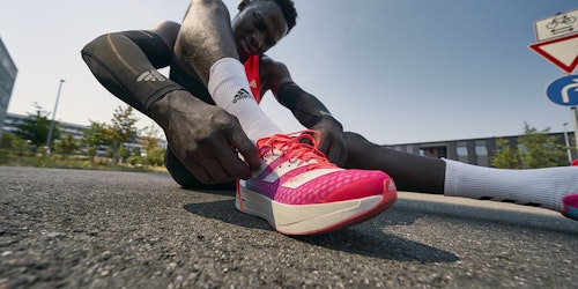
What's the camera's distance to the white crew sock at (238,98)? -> The distance between the lens and the white crew sock at (238,98) is 54.6 centimeters.
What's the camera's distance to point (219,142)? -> The distance between the lens and point (219,142) is 40.4 centimeters.
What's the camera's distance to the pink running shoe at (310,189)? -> The distance between the lens and the pink running shoe at (310,189) is 37.7 centimeters.
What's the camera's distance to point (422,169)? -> The distance between the lens and point (422,169) is 63.7 centimeters.
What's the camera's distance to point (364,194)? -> The distance between the lens and point (364,194) is 33.2 centimeters.
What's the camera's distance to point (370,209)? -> The distance between the lens and point (370,209) is 33.0 centimeters.
